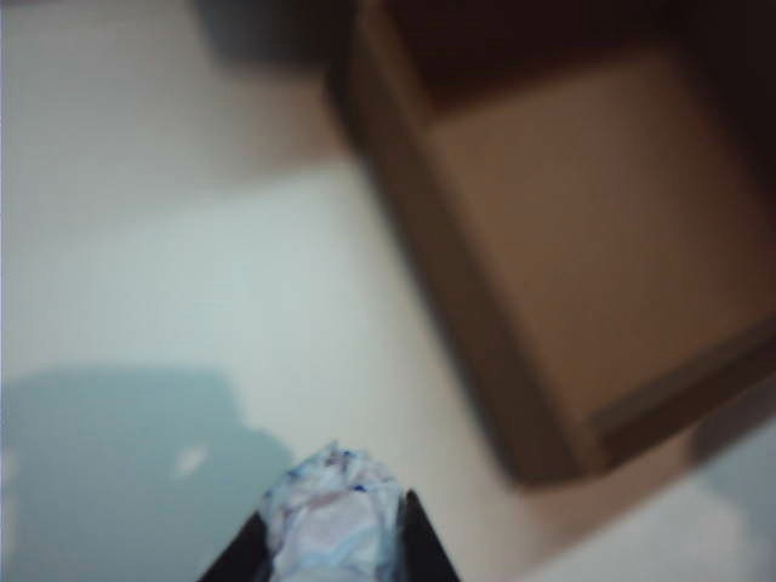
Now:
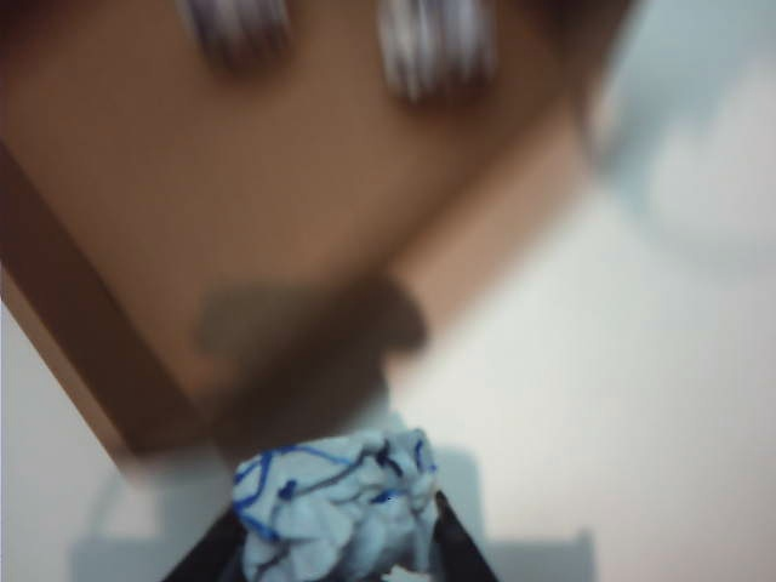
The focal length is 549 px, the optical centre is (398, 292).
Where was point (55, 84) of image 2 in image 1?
[439, 149]
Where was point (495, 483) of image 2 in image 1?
out of view
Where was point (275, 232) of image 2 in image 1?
[597, 327]
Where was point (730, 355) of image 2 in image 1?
out of view
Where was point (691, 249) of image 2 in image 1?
out of view
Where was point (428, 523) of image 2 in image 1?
on the gripper
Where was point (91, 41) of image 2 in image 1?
[477, 129]
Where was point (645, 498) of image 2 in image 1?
out of view
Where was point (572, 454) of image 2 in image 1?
out of view
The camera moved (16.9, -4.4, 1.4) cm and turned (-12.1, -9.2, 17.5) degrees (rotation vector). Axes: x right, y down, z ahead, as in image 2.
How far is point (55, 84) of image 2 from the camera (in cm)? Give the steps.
Same point in image 1: (439, 149)
Lens distortion: small
Without the rotation = (439, 149) rotated by (12.1, 9.2, -17.5) degrees = (467, -8)
Parallax in x = 467 - 55 = 412 px
Pixels from centre = 467 - 398 = 69 px
Depth = (focal length * move right - pixels from centre * move ahead) / parallax = (549 * 16.9 - 69 * 1.4) / 412 = (9278.1 - 96.6) / 412 = 9181.5 / 412 = 22.3 cm
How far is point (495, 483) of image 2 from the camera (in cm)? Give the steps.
Same point in image 1: out of view, so can't triangulate
Estimated depth ≈ 20.1 cm
